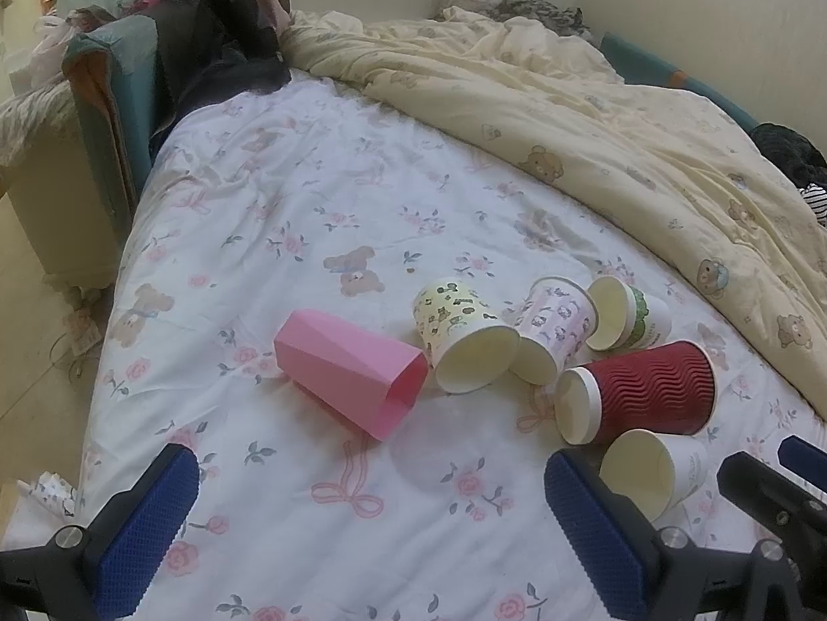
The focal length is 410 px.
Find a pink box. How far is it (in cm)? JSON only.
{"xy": [366, 375], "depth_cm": 24.2}
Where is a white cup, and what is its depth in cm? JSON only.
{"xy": [658, 471], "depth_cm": 21.4}
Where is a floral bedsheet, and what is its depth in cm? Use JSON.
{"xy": [402, 585], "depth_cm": 21.2}
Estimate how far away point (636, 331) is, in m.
0.316
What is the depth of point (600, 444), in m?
0.279
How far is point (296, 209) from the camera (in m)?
0.425
